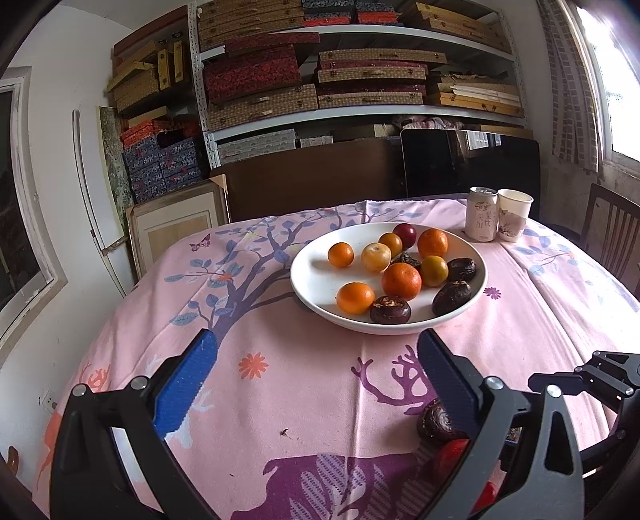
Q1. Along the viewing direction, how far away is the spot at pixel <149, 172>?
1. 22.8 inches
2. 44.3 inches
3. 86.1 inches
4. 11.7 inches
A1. 2

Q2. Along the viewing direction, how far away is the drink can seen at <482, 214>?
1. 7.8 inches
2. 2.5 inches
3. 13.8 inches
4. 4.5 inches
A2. 3

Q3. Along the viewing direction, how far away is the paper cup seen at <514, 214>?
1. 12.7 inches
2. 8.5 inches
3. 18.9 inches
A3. 1

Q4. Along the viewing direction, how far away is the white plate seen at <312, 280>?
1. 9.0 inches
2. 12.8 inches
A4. 2

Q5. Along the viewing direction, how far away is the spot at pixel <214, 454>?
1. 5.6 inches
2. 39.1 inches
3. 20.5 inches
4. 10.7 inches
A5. 1

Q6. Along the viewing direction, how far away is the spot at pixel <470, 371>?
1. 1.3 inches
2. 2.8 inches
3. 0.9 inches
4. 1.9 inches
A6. 2

